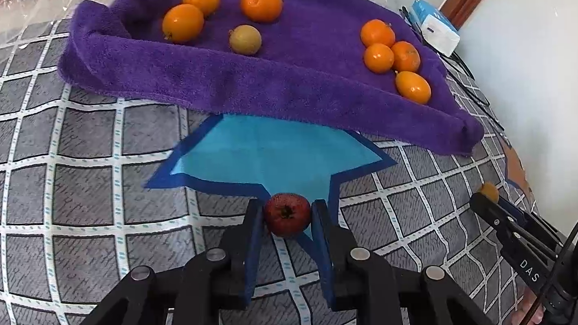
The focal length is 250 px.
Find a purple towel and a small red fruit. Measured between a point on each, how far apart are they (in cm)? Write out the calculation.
Purple towel: at (307, 72), depth ≈ 14.9 cm
Small red fruit: at (286, 212), depth ≈ 11.3 cm
Gap in the image plane ≈ 7.6 cm
Depth gap = 14.9 − 11.3 = 3.6 cm
Total distance = √(gap in the image plane² + depth gap²) = √(7.6² + 3.6²) = 8.4 cm
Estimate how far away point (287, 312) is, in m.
0.103
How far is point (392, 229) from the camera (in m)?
0.153
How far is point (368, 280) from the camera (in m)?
0.064
